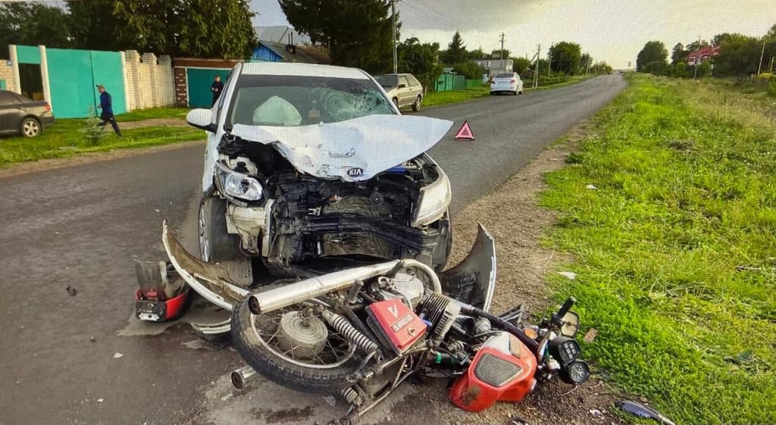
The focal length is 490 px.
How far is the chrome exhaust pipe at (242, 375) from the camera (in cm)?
252.1
